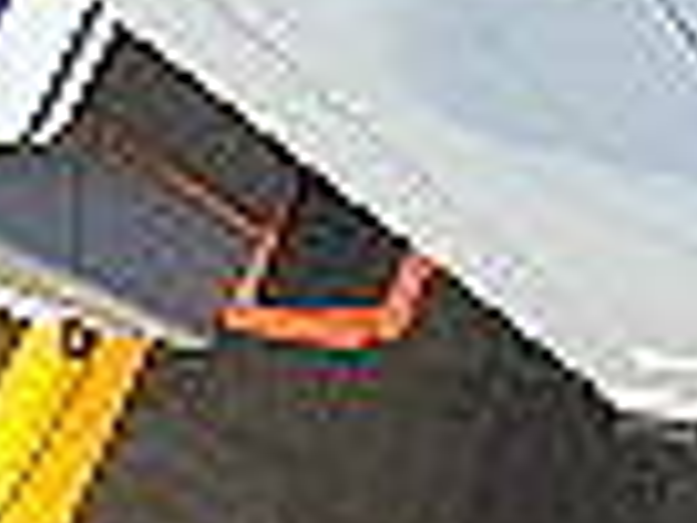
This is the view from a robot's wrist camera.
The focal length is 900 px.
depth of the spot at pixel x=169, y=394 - 183.9 cm
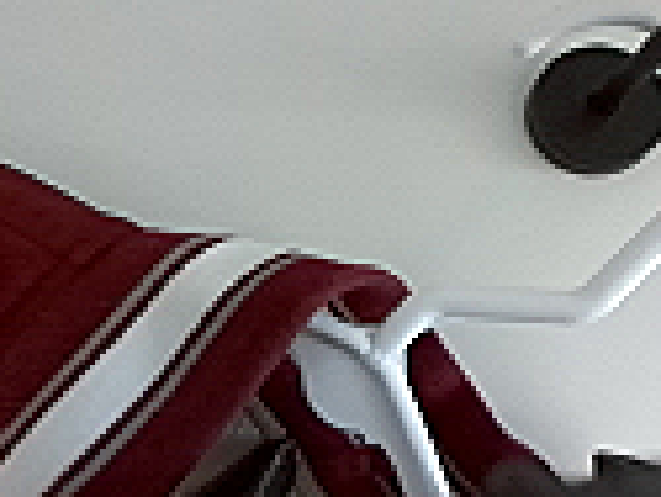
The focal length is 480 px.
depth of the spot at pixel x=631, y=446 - 19.6 cm
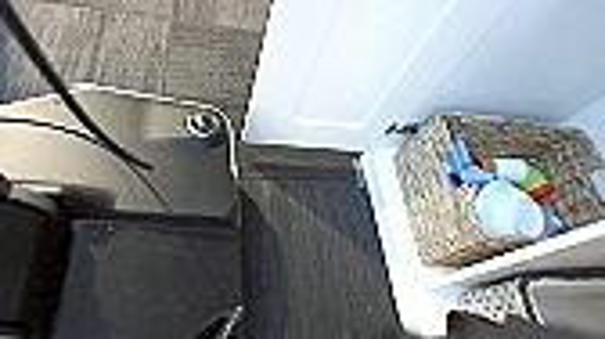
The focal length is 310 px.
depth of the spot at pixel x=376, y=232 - 89.4 cm
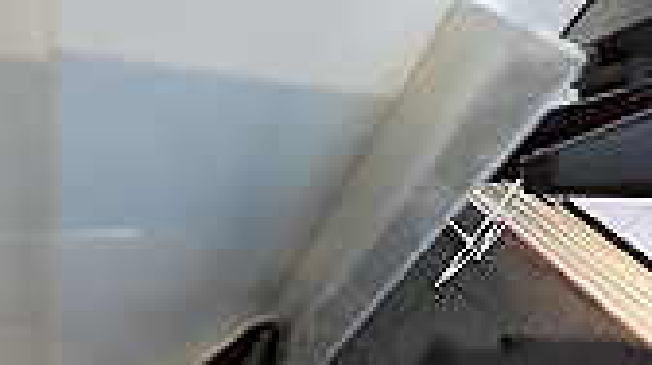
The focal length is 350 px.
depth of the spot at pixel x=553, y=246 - 263.9 cm
